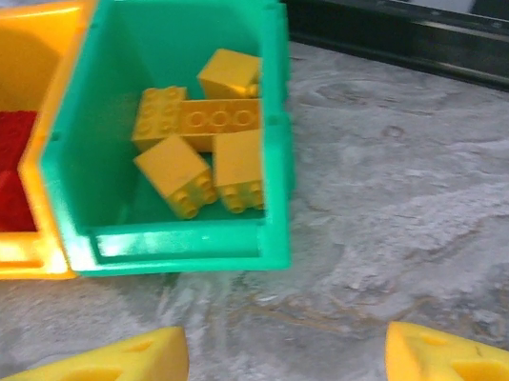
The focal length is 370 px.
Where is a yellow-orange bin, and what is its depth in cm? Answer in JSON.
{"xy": [28, 45], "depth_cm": 27.0}
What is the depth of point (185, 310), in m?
0.220
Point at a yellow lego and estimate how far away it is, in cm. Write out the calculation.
Position in the image: (173, 168)
Endpoints: (156, 145), (204, 204)
Span in pixels = sqrt((204 - 156)^2 + (204 - 145)^2) = 76 px
Physical span ≈ 4.8 cm
Depth = focal length * physical span / span in pixels = 370 * 4.8 / 76 = 23.4 cm
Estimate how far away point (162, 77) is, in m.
0.288
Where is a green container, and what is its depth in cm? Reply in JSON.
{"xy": [152, 37], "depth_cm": 26.4}
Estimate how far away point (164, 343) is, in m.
0.079
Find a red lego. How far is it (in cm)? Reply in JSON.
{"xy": [0, 150], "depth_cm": 26.5}
